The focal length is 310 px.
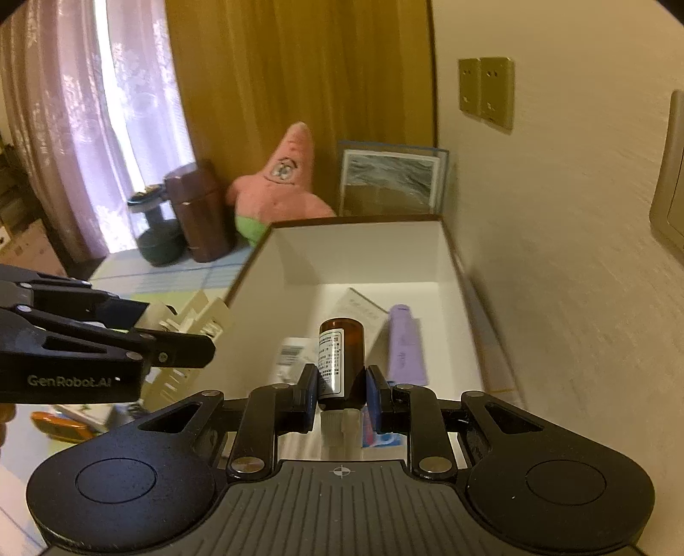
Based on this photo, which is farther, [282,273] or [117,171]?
[117,171]

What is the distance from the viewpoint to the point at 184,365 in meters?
0.146

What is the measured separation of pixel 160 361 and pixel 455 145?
1.757 ft

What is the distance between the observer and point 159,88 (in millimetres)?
1118

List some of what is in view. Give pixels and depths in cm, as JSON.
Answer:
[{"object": "brown medicine bottle", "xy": [340, 359], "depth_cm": 13.3}]

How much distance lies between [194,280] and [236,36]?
48.7 cm

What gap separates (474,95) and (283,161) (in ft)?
1.155

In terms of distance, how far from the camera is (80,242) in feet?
5.282

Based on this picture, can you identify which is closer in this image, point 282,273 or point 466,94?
point 466,94

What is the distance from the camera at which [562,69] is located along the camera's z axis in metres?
0.162

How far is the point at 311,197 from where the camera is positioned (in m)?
0.554

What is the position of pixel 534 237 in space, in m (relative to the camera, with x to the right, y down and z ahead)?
(0.198, -0.061, 0.282)

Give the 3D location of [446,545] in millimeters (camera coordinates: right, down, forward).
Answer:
(16, 38, 36)

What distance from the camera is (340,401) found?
0.120m

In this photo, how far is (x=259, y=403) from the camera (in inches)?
3.24

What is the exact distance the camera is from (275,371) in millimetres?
348

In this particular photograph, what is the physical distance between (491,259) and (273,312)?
313 mm
